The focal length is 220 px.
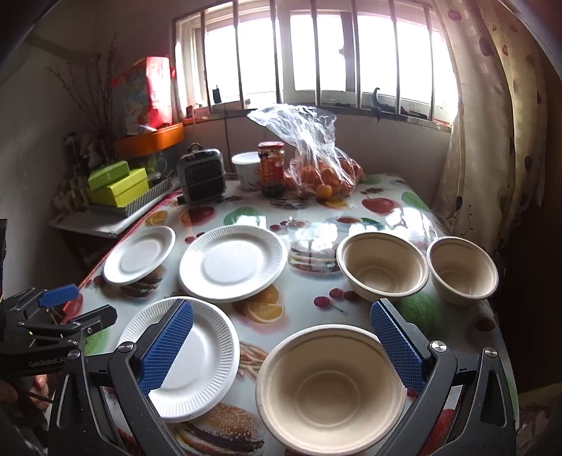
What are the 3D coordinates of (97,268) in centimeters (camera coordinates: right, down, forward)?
(-40.0, 6.7, 34.2)

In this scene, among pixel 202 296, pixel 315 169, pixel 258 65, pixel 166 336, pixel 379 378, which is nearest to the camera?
pixel 166 336

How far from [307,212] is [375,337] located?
334 mm

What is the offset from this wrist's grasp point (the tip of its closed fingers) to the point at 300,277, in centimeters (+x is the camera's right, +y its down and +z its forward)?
(2.8, 2.1, 18.6)

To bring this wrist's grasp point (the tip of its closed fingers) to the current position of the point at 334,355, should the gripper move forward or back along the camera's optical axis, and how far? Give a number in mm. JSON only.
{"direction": "forward", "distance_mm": 65}

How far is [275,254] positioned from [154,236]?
0.275 metres

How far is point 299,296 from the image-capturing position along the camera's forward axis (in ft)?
0.939

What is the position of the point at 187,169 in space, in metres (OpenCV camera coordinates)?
(-0.225, -0.164, 0.467)

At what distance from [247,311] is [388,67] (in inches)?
35.21

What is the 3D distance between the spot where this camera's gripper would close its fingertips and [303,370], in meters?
0.117

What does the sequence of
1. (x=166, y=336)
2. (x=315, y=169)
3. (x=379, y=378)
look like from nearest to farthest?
(x=166, y=336)
(x=379, y=378)
(x=315, y=169)

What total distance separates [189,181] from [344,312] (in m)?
0.449

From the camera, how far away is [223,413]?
15.9 cm

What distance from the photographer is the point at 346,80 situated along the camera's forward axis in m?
0.631

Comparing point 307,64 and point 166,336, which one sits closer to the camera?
point 166,336

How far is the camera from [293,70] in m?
0.627

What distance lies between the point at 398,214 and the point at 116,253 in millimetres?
635

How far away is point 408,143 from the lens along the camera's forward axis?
0.612 m

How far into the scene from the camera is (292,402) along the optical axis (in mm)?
167

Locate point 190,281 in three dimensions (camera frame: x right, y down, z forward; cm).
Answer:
(-13.6, 6.5, 30.3)

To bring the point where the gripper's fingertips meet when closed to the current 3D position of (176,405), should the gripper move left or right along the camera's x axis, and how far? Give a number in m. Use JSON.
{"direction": "left", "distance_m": 0.110}

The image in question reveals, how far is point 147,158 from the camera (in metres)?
0.657

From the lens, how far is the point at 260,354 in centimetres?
21.8

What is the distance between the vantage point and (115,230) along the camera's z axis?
19.03 inches

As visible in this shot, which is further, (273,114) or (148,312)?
(273,114)

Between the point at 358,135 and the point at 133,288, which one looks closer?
the point at 133,288

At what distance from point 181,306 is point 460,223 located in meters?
0.639
